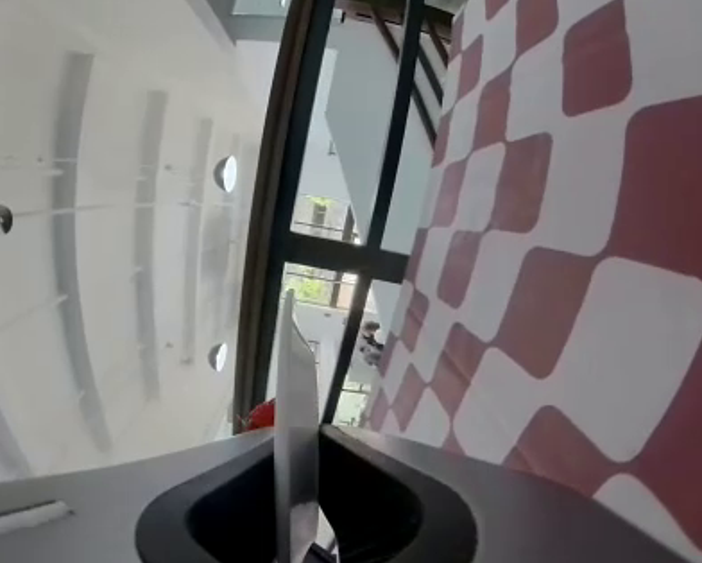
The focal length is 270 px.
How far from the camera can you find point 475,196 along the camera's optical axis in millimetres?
280

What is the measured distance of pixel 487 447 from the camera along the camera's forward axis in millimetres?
190

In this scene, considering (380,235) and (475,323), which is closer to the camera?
(475,323)

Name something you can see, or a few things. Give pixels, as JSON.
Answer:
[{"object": "checked cloth", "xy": [600, 147]}, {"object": "plate", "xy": [291, 416]}]

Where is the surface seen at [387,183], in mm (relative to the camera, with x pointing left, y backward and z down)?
(-71, -499, -183)

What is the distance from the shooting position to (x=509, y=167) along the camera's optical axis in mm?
227

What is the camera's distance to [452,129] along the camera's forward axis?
352 millimetres

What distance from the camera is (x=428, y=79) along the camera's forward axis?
177.0 cm

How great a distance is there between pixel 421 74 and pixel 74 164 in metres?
3.304

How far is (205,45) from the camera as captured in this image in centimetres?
210.9

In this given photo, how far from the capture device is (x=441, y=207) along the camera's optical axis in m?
0.359

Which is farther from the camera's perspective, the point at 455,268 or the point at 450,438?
the point at 455,268

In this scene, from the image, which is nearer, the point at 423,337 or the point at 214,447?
the point at 214,447

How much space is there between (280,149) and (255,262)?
0.212m

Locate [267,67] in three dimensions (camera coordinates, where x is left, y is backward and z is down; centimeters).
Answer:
(95.7, -278.2, -267.5)

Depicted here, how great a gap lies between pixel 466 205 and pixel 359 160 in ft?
5.848

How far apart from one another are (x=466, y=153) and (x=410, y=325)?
0.788 ft

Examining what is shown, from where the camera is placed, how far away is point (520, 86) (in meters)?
0.212
